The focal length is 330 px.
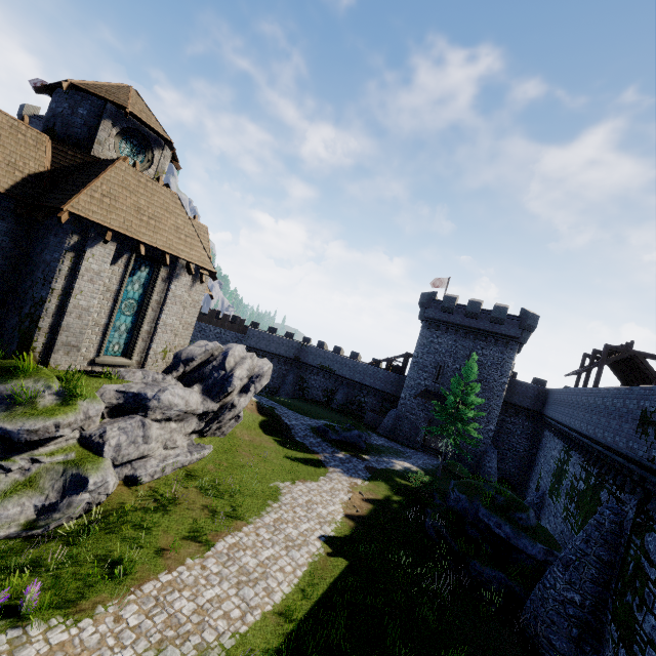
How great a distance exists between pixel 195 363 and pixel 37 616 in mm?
11167

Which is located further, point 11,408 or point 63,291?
point 63,291

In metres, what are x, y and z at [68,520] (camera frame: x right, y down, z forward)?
(-8.27, 6.12, 10.45)

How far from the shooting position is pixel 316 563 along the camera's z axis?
41.8ft

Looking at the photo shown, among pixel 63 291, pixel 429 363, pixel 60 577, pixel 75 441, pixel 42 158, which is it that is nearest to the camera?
pixel 60 577

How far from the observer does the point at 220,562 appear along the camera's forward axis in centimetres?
1119

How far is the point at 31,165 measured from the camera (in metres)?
13.4

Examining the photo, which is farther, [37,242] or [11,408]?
[37,242]

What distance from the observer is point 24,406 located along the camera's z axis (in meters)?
10.3

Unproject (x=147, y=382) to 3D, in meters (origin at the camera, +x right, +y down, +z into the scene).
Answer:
(-8.12, 2.46, 14.72)

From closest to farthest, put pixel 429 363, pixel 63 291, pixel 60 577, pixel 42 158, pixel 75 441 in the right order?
pixel 60 577 → pixel 75 441 → pixel 63 291 → pixel 42 158 → pixel 429 363

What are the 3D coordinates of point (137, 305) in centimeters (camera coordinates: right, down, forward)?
(-879, -102, 1516)

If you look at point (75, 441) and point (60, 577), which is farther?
point (75, 441)

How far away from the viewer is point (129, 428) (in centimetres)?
1259

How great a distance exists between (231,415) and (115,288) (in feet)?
28.7

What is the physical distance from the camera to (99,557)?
9.81 metres

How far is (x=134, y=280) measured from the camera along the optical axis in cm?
1476

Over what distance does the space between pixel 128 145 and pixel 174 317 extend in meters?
9.06

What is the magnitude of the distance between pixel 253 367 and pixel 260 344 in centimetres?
2791

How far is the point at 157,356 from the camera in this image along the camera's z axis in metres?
16.2

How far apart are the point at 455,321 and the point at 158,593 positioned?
3350cm

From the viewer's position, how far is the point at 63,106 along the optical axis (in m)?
15.1

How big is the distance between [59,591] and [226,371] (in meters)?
10.8
